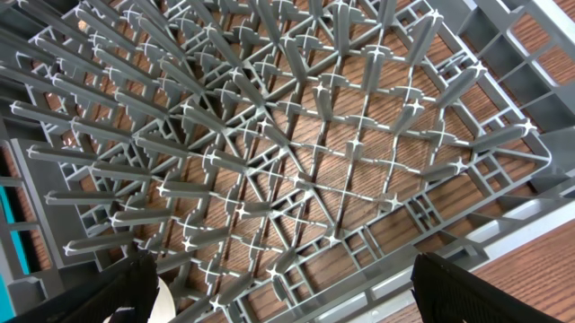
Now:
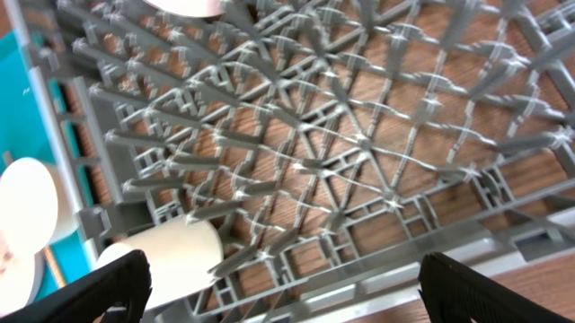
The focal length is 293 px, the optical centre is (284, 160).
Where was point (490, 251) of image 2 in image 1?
hidden
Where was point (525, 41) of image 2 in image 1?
[432, 84]
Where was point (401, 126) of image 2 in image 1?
[341, 163]
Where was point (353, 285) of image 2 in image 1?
out of view
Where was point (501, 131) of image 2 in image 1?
[425, 160]
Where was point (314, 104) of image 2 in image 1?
[259, 149]
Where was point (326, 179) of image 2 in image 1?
[276, 220]
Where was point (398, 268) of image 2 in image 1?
[348, 300]
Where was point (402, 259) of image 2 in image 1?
[353, 290]
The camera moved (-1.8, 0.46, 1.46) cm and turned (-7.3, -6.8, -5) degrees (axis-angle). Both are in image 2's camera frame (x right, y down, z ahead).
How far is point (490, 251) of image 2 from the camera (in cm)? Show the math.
In image 1: hidden, so can't triangulate
Estimated depth ≈ 19.8 cm
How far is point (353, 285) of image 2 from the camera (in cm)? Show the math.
In image 1: out of view, so can't triangulate
Estimated depth ≈ 23.5 cm
